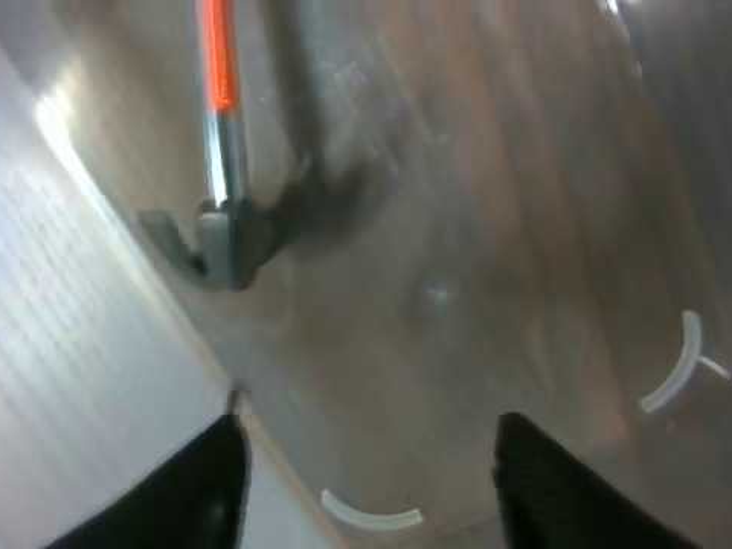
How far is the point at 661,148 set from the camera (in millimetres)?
155

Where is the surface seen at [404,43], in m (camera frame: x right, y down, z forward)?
(0.011, -0.068, 0.144)

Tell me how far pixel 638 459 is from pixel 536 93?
0.464ft

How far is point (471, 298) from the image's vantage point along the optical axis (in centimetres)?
16.6

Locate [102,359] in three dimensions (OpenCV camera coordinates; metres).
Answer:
(-0.089, 0.029, 0.168)

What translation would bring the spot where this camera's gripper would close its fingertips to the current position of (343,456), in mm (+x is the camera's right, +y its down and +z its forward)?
(-8, 32, 86)

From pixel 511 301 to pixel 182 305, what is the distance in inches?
4.33

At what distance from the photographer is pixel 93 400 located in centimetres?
17.2

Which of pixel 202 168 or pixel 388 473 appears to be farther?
pixel 388 473

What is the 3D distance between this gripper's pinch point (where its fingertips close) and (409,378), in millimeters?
80

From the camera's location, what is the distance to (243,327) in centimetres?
16.6

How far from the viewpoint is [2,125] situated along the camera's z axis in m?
0.146

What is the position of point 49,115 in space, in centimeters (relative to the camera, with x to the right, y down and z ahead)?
(-9.4, -4.7, 14.6)

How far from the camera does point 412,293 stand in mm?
165

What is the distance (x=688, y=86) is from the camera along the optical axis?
15.0 centimetres

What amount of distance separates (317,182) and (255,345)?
59mm

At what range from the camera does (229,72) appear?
14.0 centimetres

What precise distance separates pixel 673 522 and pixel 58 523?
0.239m

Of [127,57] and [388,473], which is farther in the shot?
[388,473]

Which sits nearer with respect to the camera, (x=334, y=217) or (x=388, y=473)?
(x=334, y=217)

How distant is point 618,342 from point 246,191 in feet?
0.449

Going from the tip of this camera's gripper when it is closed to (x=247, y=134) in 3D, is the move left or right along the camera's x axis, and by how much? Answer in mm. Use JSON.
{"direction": "left", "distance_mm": 36}

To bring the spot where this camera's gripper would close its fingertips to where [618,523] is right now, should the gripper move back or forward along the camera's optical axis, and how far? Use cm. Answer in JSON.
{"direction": "back", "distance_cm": 3.7}

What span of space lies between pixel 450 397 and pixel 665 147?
108 mm

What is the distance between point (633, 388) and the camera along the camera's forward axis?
178 mm
